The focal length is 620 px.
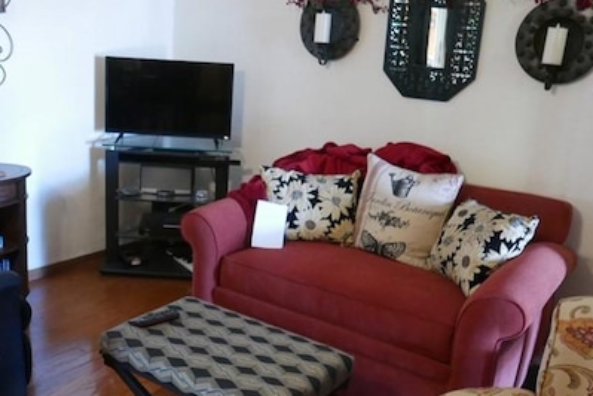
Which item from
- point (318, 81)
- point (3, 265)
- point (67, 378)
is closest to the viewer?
point (67, 378)

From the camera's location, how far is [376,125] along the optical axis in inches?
135

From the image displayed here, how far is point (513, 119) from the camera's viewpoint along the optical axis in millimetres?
3039

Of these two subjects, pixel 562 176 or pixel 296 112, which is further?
pixel 296 112

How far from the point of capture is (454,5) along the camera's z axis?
310 cm

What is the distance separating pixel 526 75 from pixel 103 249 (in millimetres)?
2694

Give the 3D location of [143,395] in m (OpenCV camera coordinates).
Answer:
(-0.51, 0.66, 2.01)

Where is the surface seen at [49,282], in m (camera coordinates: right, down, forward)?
(-1.45, 0.49, 3.51)

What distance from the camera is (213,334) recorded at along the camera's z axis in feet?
6.93

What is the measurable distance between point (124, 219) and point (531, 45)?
8.52ft

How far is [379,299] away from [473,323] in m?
0.39

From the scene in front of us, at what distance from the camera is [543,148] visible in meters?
2.98

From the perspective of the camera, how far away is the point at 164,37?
4075mm

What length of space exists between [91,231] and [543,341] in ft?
8.72

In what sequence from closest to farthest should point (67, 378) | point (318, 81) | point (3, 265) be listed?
point (67, 378), point (3, 265), point (318, 81)

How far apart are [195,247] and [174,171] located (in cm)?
135

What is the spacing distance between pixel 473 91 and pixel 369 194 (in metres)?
0.73

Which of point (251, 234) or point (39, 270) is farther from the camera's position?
point (39, 270)

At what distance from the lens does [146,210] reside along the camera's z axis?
4071 mm

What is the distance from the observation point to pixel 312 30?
3505 mm

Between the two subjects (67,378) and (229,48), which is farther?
(229,48)

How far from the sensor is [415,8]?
3.21 metres

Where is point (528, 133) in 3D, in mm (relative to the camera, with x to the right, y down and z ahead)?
(1081, -302, 3007)
